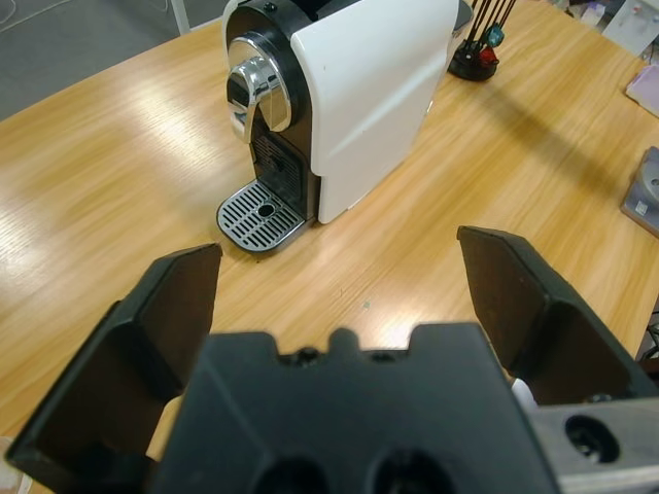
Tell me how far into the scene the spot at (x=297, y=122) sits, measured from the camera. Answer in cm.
23.6
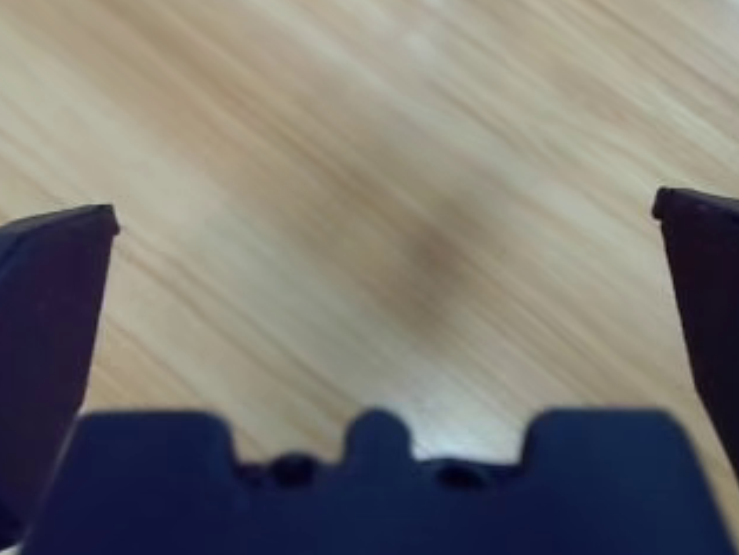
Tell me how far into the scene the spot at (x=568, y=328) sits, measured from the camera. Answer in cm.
31.1
